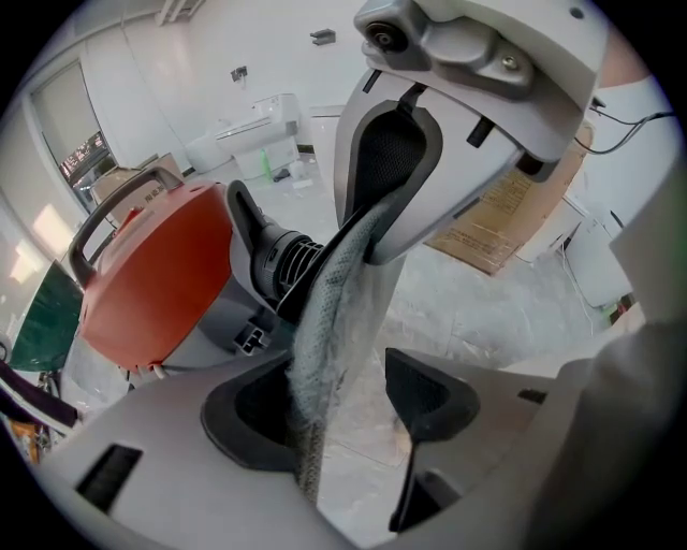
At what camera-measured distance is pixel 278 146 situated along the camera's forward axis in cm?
112.4

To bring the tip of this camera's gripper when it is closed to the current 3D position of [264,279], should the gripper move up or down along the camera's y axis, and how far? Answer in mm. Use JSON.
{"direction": "up", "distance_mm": 48}

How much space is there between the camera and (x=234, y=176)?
1.24 meters

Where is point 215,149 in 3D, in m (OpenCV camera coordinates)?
(-1.606, -1.557, 1.438)

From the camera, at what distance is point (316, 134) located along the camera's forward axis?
524mm

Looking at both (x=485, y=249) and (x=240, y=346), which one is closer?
(x=240, y=346)

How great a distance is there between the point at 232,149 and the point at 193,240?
1382 millimetres

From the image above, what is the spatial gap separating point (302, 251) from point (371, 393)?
421 millimetres

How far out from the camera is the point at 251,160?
1038mm

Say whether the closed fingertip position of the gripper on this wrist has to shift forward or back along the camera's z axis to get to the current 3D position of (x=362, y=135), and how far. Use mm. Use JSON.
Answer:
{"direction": "back", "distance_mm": 26}

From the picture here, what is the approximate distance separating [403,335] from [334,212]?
639 mm

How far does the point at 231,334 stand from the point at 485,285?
77.6cm

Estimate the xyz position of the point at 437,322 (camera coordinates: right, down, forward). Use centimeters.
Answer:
(30.1, 16.0, 45.3)

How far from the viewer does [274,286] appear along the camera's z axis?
0.11 m

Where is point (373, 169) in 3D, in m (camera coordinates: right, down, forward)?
(0.022, -0.072, 0.100)

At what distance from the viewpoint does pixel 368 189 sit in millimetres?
105

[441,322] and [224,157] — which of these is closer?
[441,322]

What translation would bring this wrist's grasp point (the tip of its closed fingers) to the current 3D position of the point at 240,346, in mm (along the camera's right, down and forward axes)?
(-91, 8, 4)

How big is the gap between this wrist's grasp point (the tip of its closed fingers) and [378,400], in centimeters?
37.0

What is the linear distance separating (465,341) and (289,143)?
5.876ft

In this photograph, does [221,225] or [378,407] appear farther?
[378,407]

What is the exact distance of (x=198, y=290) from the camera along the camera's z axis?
8.5 cm

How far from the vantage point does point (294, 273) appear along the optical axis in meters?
0.11

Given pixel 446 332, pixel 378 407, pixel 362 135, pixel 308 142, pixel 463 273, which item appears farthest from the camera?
pixel 308 142

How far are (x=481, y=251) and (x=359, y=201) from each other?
643mm

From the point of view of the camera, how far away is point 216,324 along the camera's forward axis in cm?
9.8

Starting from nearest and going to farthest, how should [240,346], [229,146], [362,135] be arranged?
[362,135], [240,346], [229,146]
